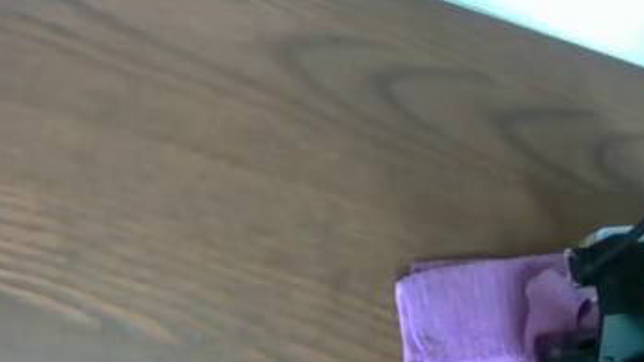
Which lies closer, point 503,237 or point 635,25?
point 503,237

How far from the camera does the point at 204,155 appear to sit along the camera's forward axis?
48.2 cm

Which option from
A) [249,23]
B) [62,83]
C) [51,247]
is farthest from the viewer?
[249,23]

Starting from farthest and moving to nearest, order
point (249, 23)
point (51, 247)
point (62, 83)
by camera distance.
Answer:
1. point (249, 23)
2. point (62, 83)
3. point (51, 247)

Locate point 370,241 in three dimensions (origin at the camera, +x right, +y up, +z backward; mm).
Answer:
(39, -48, -475)

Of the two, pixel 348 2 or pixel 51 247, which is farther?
pixel 348 2

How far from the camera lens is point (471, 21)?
0.560 metres

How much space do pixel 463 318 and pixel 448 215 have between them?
0.096 meters

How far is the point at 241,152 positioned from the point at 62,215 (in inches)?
5.40

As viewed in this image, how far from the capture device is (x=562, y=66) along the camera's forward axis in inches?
21.92

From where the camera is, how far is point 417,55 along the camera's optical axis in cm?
53.9

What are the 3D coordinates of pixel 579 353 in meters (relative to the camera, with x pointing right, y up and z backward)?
(0.141, -0.094, -0.315)

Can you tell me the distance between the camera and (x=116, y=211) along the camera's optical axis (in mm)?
459

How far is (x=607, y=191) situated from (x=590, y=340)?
22.3 centimetres

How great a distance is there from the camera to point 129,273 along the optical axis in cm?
44.4

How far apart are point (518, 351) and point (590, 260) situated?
129mm

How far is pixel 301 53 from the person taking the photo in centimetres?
52.5

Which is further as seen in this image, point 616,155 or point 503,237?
point 616,155

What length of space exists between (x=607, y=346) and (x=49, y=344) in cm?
35.8

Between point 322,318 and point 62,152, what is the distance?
228 mm

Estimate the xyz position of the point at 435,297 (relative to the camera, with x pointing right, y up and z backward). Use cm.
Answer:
(8.3, -8.5, -43.1)

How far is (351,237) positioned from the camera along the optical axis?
0.474m

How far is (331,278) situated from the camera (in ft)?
1.511
